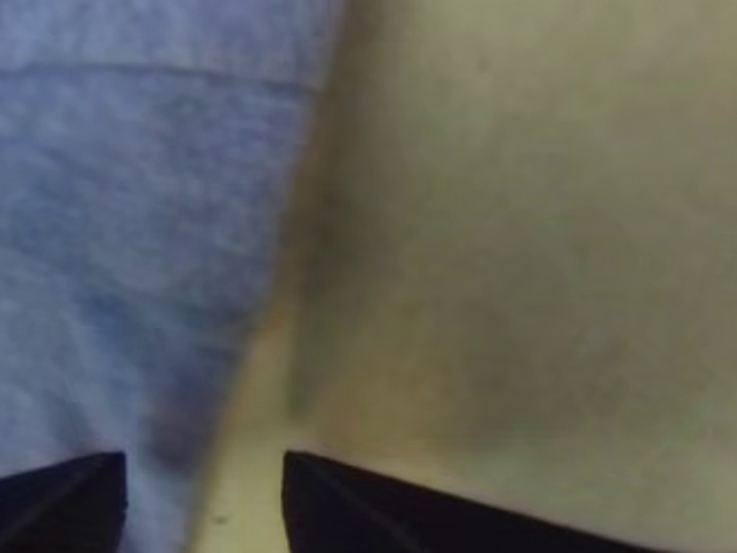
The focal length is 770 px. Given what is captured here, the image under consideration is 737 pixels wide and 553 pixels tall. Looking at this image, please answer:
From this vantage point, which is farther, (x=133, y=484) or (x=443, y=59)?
(x=133, y=484)

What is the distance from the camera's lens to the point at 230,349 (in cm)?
11.3

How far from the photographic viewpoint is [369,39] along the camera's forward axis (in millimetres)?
98

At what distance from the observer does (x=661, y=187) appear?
10.8 cm

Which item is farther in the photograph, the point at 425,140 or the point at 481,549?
the point at 425,140

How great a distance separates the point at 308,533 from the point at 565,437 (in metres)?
0.050

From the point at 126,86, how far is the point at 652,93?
72 millimetres

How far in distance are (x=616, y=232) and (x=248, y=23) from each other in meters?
0.060

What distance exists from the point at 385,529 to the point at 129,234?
2.08 inches

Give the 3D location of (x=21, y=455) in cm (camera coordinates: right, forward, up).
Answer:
(-5.7, 11.8, -3.1)

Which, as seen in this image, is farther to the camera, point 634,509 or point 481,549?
point 634,509

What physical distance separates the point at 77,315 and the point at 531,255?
0.222 feet

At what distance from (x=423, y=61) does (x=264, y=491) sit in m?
0.072

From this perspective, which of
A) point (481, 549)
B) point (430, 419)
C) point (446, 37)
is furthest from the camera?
point (430, 419)

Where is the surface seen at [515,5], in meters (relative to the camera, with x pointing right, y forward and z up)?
(0.021, 0.098, 0.036)

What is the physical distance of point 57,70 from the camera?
0.286 feet

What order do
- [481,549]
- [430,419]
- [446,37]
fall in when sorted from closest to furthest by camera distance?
[481,549] → [446,37] → [430,419]

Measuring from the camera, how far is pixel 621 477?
0.127 meters

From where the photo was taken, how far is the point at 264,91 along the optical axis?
0.093 metres

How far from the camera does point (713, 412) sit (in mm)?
124

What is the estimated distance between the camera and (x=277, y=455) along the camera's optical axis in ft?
0.398

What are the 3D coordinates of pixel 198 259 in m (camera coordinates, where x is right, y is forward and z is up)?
(-0.023, 0.101, 0.002)

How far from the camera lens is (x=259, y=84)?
9.3 cm
